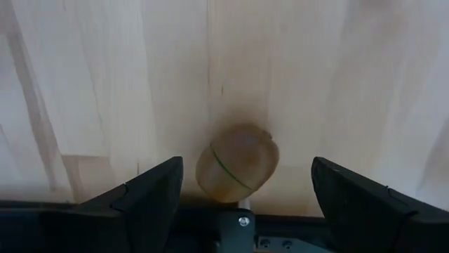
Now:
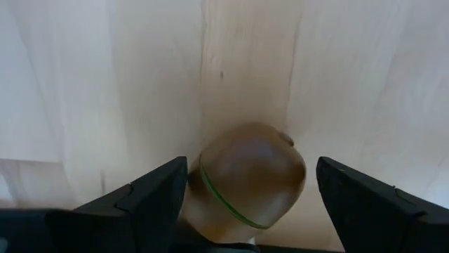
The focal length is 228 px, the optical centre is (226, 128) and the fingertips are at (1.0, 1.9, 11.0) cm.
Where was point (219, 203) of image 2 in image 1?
[225, 173]
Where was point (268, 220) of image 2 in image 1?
[255, 184]
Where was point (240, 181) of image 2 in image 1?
[237, 164]
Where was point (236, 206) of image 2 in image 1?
[234, 176]
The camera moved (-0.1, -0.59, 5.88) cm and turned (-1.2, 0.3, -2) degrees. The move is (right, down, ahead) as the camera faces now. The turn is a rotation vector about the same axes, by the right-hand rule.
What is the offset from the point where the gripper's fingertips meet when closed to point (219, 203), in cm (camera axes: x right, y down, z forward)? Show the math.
Match in image 1: (225, 173)
Lens distortion: small
Corrected for the turn = (225, 173) rotated by (1.2, -0.3, 2) degrees = (222, 168)
Parallax in y = 168 − 203 = -35 px
Pixels from centre = 168 − 128 = 40 px
Depth = (focal length × move down − pixels from centre × move ahead) / parallax = (228 × (-0.59) − 40 × 5.88) / (-35) = (-134.52 − 235.2) / (-35) = -369.72 / (-35) = 10.6 cm
Right of the camera = (x − centre x) × depth / focal length = (219 − 226) × 10.6 / 228 = -0.3 cm
Down from the camera = (y − centre y) × depth / focal length = (203 − 128) × 10.6 / 228 = 3.5 cm
Offset = (right, down, depth) − fingertips = (-0.3, 3.5, 10.6) − (1.0, 1.9, 11.0) = (-1.3, 1.6, -0.4) cm
Would closing now pinch that exact spot? maybe
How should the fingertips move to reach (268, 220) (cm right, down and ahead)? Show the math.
Match in image 1: (255, 184)
Lens distortion: small
Corrected for the turn = (255, 184) rotated by (1.2, -0.3, 2) degrees = (252, 180)
Parallax in y = 180 − 220 = -40 px
Pixels from centre = 180 − 128 = 52 px
Depth = (focal length × move down − pixels from centre × move ahead) / parallax = (228 × (-0.59) − 52 × 5.88) / (-40) = (-134.52 − 305.76) / (-40) = -440.28 / (-40) = 11.0 cm
Right of the camera = (x − centre x) × depth / focal length = (268 − 226) × 11.0 / 228 = 2.0 cm
Down from the camera = (y − centre y) × depth / focal length = (220 − 128) × 11.0 / 228 = 4.4 cm
Offset = (right, down, depth) − fingertips = (2.0, 4.4, 11.0) − (1.0, 1.9, 11.0) = (1.0, 2.5, 0.0) cm
Would closing now pinch that exact spot? no
